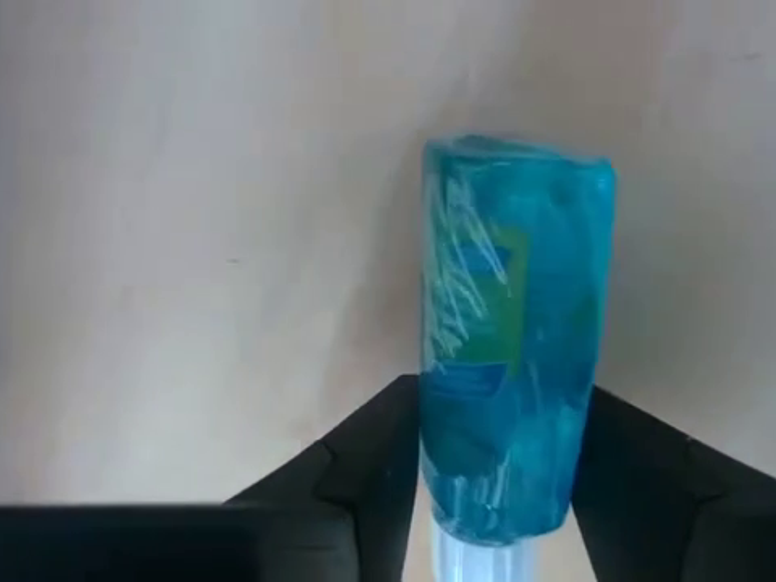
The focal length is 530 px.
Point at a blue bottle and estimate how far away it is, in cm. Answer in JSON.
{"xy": [519, 199], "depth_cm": 7.0}
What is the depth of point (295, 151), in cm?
9.5
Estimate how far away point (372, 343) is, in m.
0.11
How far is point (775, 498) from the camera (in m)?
0.06
